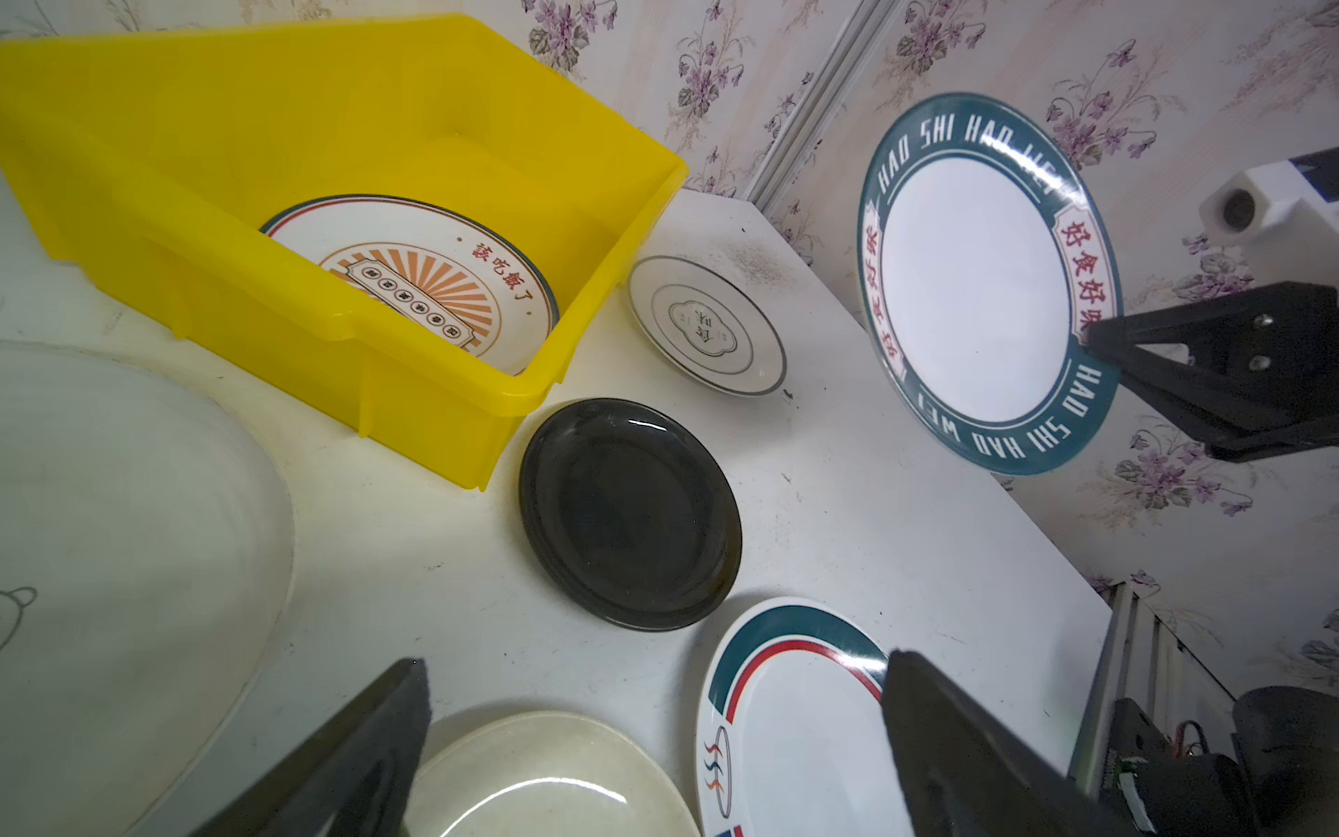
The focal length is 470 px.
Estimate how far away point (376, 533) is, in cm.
23.2
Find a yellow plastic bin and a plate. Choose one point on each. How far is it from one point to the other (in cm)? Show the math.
Yellow plastic bin: pixel (169, 134), depth ≈ 24.3 cm
Plate: pixel (987, 263), depth ≈ 25.6 cm
Difference in the image plane ≈ 43.7 cm
Depth difference = 25.6 - 24.3 = 1.3 cm
Total distance = √(difference in the image plane² + depth difference²) = √(43.7² + 1.3²) = 43.7 cm
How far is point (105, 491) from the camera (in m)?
0.193
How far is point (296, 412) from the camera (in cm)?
24.8
